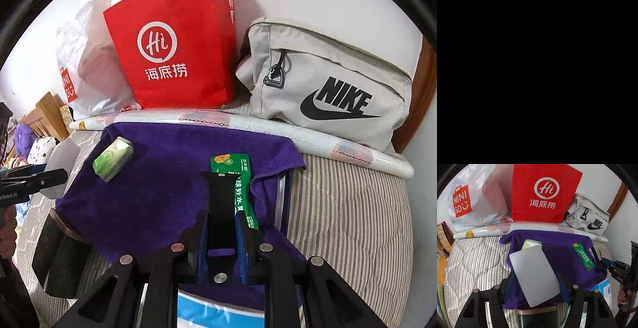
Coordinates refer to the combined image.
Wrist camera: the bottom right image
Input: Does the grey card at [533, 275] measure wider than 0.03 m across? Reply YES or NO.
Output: YES.
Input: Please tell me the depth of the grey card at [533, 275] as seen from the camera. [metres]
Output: 0.101 m.
